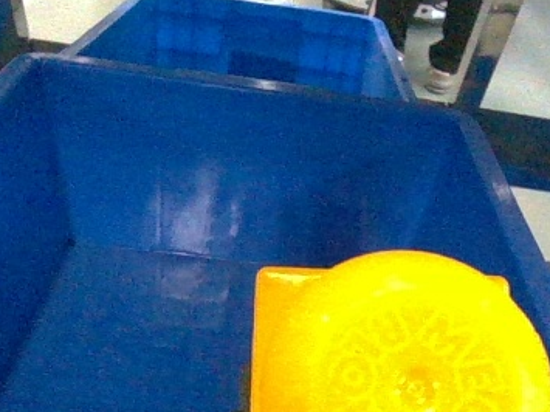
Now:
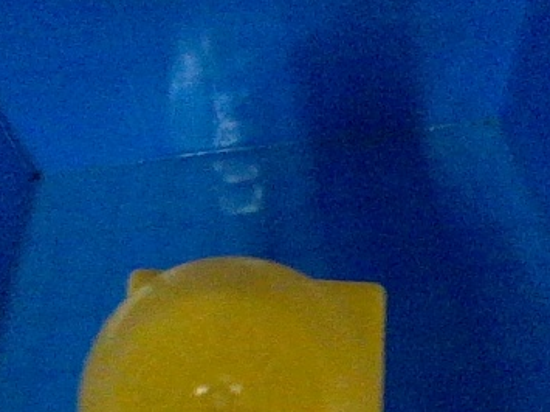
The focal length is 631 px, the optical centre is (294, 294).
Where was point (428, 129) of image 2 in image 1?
hidden
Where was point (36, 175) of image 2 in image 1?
[71, 243]
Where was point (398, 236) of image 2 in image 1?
hidden
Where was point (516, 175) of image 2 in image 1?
hidden
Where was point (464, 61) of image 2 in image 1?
[379, 238]
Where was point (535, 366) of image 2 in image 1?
out of view
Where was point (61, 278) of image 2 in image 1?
[76, 314]
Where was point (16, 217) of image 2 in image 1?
[53, 266]
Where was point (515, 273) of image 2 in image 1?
hidden
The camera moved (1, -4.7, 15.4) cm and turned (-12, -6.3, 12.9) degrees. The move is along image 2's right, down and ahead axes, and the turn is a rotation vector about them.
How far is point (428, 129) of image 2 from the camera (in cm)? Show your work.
Match in image 1: hidden, so can't triangulate
Depth by eye ≈ 39.5 cm
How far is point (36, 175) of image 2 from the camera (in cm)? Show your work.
Match in image 1: (71, 243)
Lens distortion: small
Corrected for the turn = (71, 243) rotated by (12, 6.3, -12.9) degrees = (120, 155)
Shift in x = 120 - 36 = 84 px
Pixels from centre = 120 - 294 = -174 px
Depth = (focal length × move right - pixels from centre × move ahead) / shift = (631 × 1 - (-174) × 15.4) / 84 = (631 - (-2679.6)) / 84 = 3310.6 / 84 = 39.4 cm
